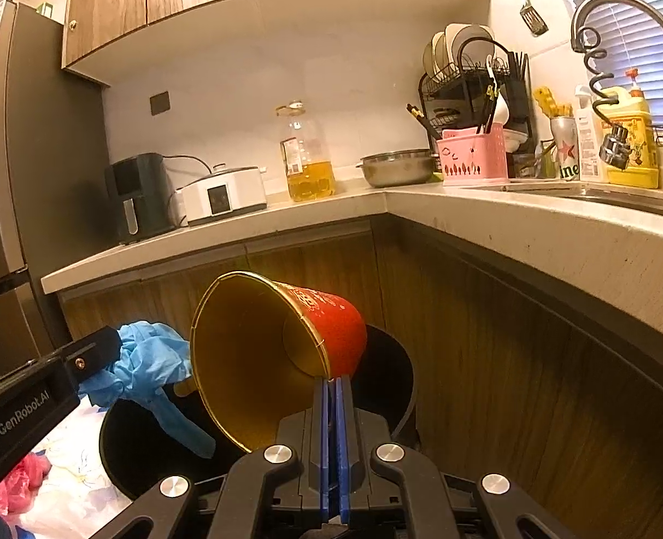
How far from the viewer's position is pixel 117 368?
141 mm

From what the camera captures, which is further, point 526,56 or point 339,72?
point 339,72

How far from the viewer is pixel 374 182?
1.114 m

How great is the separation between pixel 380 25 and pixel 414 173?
720 millimetres

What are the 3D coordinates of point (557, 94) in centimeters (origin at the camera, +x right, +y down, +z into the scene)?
(65.1, -53.3, 72.9)

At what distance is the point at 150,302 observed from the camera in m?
0.778

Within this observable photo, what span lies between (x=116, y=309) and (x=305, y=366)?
0.823 m

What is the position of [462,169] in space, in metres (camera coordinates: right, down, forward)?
(0.285, -0.225, 0.685)

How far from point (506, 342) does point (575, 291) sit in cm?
14.2

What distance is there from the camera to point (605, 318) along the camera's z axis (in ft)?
0.576

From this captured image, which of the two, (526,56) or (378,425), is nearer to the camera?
(378,425)

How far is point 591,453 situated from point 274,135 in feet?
4.294

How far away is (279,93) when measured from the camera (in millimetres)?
1192

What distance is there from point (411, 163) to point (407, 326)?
55.4 cm

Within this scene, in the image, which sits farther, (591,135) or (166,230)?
(166,230)

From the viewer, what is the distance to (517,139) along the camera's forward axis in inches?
34.23

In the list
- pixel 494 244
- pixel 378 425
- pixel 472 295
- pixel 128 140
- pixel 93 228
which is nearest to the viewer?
pixel 378 425

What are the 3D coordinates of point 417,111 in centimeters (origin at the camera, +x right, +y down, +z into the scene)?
(20.6, -38.8, 74.4)

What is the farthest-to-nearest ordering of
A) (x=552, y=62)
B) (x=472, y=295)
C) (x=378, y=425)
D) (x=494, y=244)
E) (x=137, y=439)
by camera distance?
(x=552, y=62) → (x=472, y=295) → (x=494, y=244) → (x=137, y=439) → (x=378, y=425)

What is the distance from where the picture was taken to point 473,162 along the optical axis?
0.650m

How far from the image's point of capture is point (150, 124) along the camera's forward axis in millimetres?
1171

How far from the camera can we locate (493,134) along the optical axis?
0.616 metres
